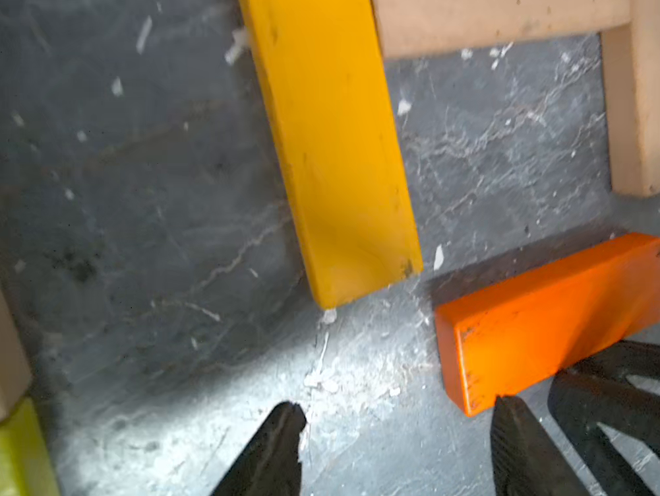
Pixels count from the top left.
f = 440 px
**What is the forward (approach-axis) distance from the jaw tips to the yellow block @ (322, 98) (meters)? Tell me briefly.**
0.041 meters more.

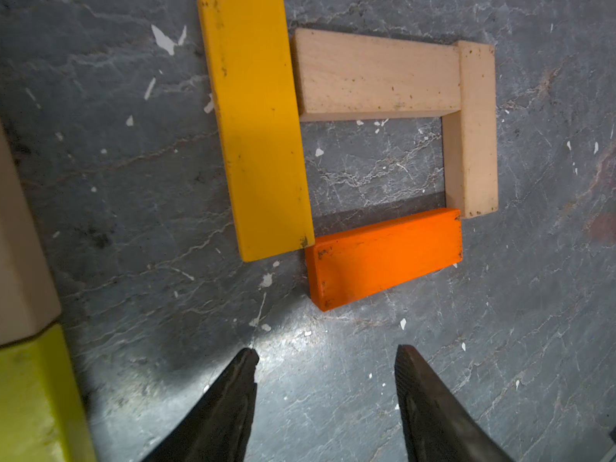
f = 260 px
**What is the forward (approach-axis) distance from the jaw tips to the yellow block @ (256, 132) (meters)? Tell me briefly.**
0.035 meters more.

